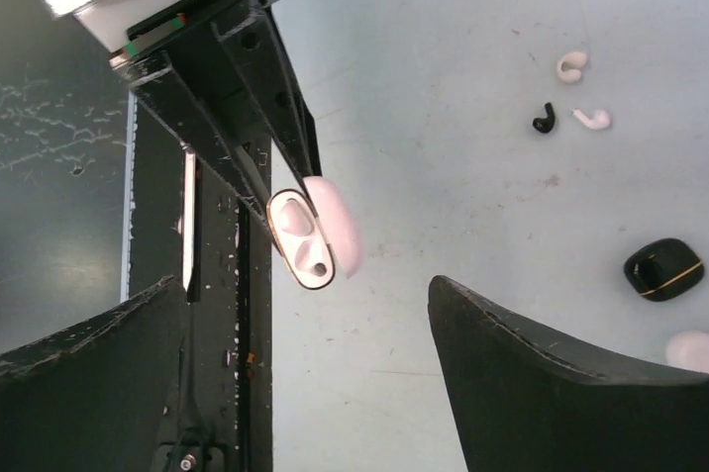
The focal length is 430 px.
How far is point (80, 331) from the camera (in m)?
0.096
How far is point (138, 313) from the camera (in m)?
0.107
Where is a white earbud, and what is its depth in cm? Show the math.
Location: (573, 61)
Endpoints: (564, 82), (576, 52)
Span in pixels = sqrt((576 - 564)^2 + (82 - 52)^2) = 32 px
True span: about 2.9 cm
Distance = focal length * true span / span in pixels = 430 * 2.9 / 32 = 39.0 cm
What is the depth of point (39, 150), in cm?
48.7
